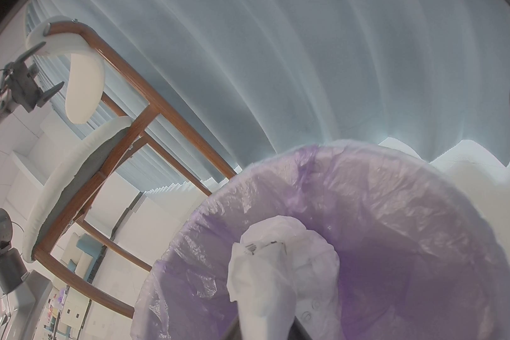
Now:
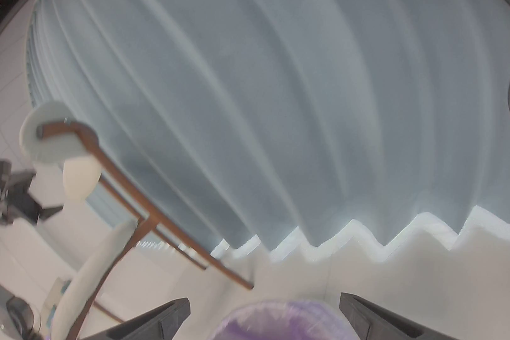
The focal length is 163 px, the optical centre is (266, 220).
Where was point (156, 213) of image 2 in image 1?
[159, 101]
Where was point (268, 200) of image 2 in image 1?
[291, 103]
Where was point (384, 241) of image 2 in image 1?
[428, 157]
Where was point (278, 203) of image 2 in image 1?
[303, 109]
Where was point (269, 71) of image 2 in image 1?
out of view
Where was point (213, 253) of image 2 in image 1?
[225, 183]
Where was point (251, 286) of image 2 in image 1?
hidden
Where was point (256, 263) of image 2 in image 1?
hidden
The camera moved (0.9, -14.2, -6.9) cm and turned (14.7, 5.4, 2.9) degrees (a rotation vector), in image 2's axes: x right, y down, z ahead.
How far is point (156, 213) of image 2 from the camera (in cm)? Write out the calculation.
Same point in image 1: (159, 101)
Lens distortion: too large to triangulate
Depth by eye ~ 34.0 cm
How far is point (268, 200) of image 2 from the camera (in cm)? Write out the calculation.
Same point in image 1: (291, 103)
Lens distortion: too large to triangulate
Depth by eye ~ 51.9 cm
